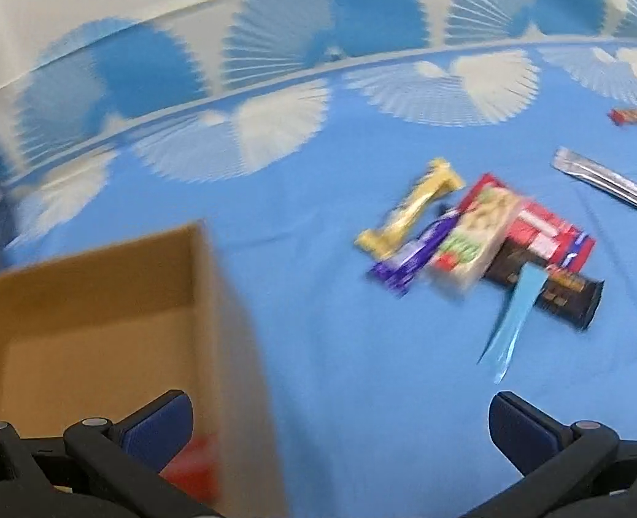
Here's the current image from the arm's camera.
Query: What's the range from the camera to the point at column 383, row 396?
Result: about 14.0 inches
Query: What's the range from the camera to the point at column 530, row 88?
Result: about 21.3 inches
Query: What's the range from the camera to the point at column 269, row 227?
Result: about 18.6 inches
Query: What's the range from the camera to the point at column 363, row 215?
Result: about 18.1 inches
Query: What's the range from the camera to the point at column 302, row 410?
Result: about 14.1 inches
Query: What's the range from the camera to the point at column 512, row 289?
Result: about 15.3 inches
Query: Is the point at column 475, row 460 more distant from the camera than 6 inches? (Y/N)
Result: Y
